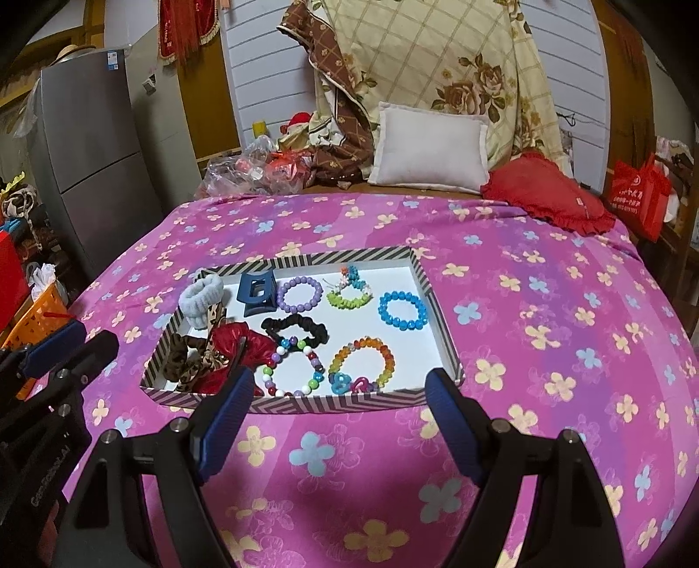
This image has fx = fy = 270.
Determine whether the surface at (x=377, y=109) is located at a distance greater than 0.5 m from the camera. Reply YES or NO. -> YES.
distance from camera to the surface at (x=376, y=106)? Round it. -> 82 cm.
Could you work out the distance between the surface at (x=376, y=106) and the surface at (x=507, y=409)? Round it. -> 105 cm.
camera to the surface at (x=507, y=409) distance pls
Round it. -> 20 cm.
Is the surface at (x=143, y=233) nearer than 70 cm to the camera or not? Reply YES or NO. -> NO.
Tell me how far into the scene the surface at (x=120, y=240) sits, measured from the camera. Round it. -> 102 cm.
